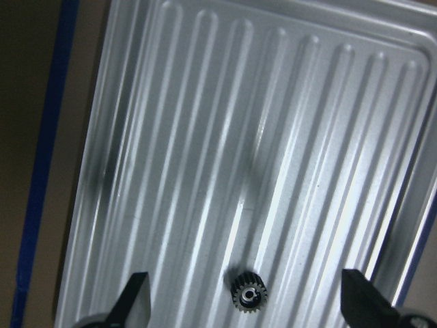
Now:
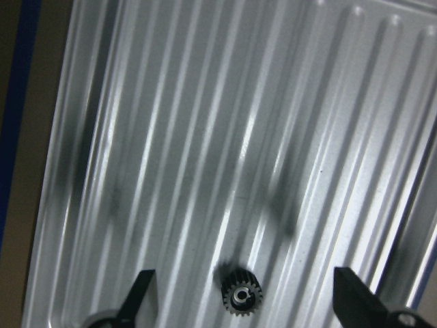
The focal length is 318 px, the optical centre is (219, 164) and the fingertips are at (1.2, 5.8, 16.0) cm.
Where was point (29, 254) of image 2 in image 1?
[60, 261]
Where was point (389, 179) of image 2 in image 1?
[377, 191]
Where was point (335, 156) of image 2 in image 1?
[330, 172]
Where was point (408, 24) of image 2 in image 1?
[393, 58]
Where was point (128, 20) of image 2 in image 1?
[149, 58]
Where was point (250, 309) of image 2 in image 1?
[256, 307]
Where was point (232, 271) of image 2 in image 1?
[240, 273]
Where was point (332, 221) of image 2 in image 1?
[328, 228]
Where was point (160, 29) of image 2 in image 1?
[177, 65]
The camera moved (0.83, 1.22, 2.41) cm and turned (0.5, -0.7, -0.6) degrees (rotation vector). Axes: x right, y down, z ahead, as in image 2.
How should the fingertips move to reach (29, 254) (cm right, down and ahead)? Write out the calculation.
Same point in image 1: (60, 261)
Lens distortion: small
With the camera's turn undone = (60, 261) rotated by (-0.5, 0.7, 0.6) degrees = (63, 262)
Disparity in x = 63 - 29 = 34 px
Pixels from centre = 63 - 219 = -156 px
Depth = (focal length × move right - pixels from centre × move ahead) / disparity = (318 × 0.83 - (-156) × 2.41) / 34 = (263.94 - (-375.96)) / 34 = 639.9 / 34 = 18.8 cm
Right of the camera = (x - centre x) × depth / focal length = (29 - 219) × 18.8 / 318 = -11.2 cm
Down from the camera = (y - centre y) × depth / focal length = (254 - 164) × 18.8 / 318 = 5.3 cm
From the fingertips = (right, down, depth) - fingertips = (-11.2, 5.3, 18.8) - (1.2, 5.8, 16.0) = (-12.4, -0.5, 2.8) cm
Would the fingertips close on that exact spot? no
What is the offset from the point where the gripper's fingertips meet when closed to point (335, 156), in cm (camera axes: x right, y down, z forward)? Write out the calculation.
Same point in image 1: (330, 172)
Lens distortion: small
With the camera's turn undone = (330, 172) rotated by (-0.5, 0.7, 0.6) degrees = (334, 176)
Disparity in y = 176 - 156 = 20 px
Pixels from centre = 176 - 164 = 12 px
Depth = (focal length × move down - pixels from centre × move ahead) / disparity = (318 × 1.22 - 12 × 2.41) / 20 = (387.96 - 28.92) / 20 = 359.04 / 20 = 18.0 cm
Right of the camera = (x - centre x) × depth / focal length = (335 - 219) × 18.0 / 318 = 6.6 cm
Down from the camera = (y - centre y) × depth / focal length = (156 - 164) × 18.0 / 318 = -0.5 cm
From the fingertips = (right, down, depth) - fingertips = (6.6, -0.5, 18.0) - (1.2, 5.8, 16.0) = (5.4, -6.3, 2.0) cm
Would the fingertips close on that exact spot? no
